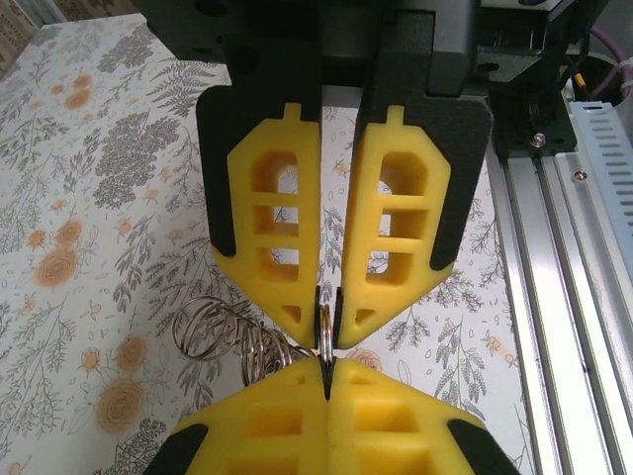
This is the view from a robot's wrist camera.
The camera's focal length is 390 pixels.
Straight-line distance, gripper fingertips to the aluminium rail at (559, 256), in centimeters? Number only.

30.0

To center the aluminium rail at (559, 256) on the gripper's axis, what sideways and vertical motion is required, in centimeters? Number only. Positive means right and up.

(19.7, -8.1)

